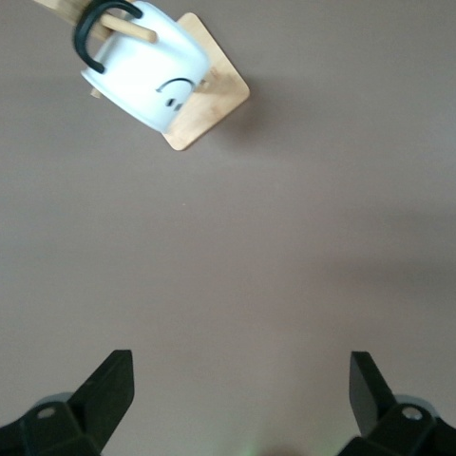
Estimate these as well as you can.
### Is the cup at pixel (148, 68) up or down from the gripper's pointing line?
In the gripper's own frame, the vertical direction toward the cup at pixel (148, 68) is up.

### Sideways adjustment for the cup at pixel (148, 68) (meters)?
Relative to the jaws, the side-to-side position of the cup at pixel (148, 68) is 0.09m left.

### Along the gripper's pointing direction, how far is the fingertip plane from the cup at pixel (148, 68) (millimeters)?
Projected onto the approach axis, the distance from the fingertips to the cup at pixel (148, 68) comes to 178mm.

